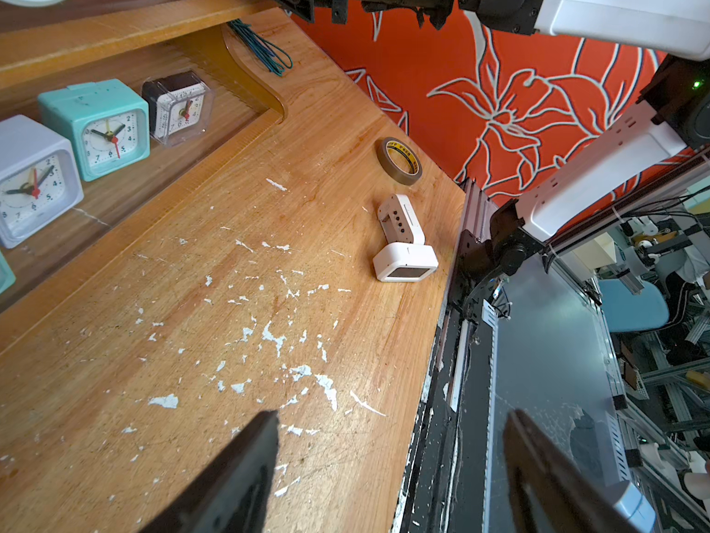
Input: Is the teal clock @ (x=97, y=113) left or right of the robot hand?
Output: left
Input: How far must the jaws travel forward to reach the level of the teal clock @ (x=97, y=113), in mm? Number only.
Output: 190
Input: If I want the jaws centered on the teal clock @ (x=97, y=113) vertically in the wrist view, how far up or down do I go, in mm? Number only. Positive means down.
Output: -67
